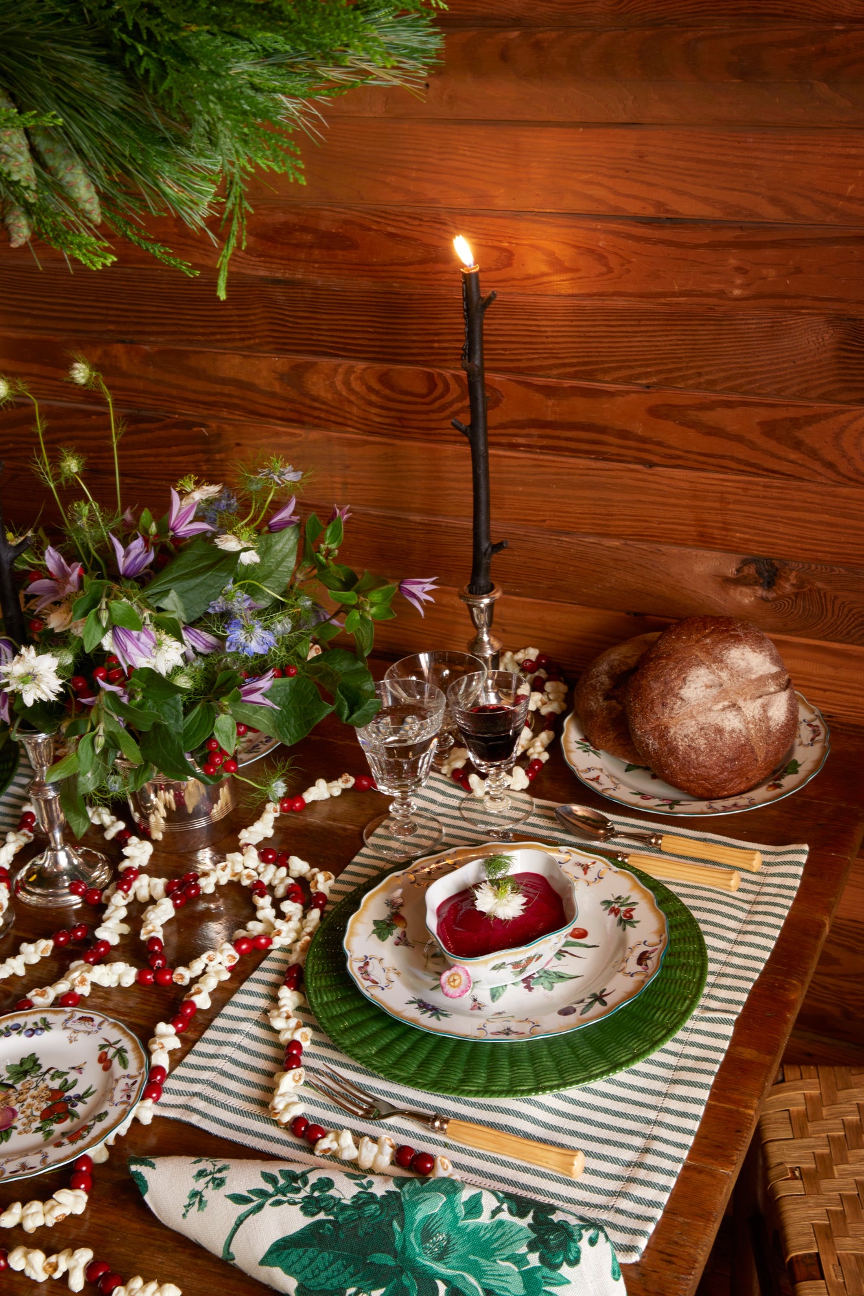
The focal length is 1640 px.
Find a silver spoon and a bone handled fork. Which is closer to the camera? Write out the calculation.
Silver spoon: at (656, 841), depth ≈ 147.5 cm
Bone handled fork: at (448, 1126), depth ≈ 118.6 cm
Depths: 118.6 < 147.5
Closer to the camera: bone handled fork
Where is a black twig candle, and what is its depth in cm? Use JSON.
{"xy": [476, 418], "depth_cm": 158.3}
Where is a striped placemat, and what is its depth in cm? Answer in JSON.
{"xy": [585, 1117], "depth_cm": 119.5}
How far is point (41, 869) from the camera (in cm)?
149.3
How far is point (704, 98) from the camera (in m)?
1.524
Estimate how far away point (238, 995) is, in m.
1.334
